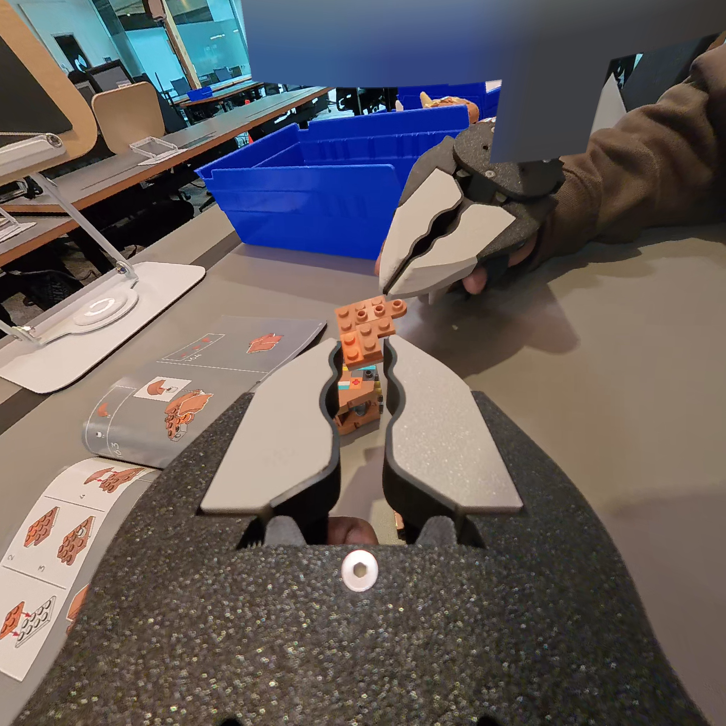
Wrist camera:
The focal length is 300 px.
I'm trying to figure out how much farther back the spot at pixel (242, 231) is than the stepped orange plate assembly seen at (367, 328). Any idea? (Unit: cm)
31.1 cm farther.
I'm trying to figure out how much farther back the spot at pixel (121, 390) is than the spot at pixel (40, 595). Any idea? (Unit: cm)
6.3 cm farther.
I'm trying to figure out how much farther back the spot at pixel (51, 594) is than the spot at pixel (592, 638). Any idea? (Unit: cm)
12.0 cm farther.
